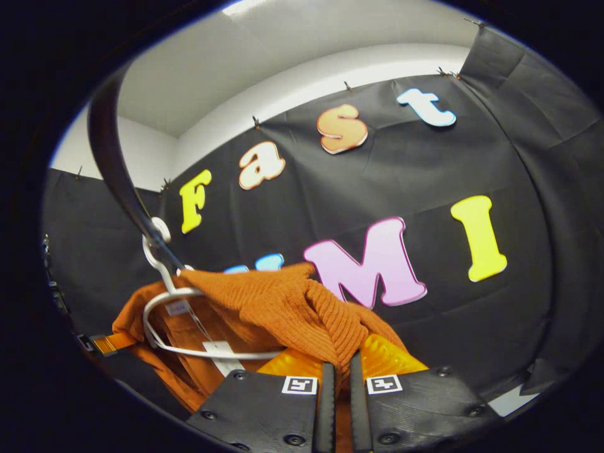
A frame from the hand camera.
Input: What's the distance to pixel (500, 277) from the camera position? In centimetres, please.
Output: 37.5 cm
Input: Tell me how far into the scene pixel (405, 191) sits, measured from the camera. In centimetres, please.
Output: 56.8 cm
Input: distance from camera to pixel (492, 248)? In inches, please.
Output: 15.8 in
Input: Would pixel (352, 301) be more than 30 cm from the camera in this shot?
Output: Yes
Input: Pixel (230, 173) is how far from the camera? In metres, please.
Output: 0.911 m
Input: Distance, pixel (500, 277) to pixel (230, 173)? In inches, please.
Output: 47.8 in
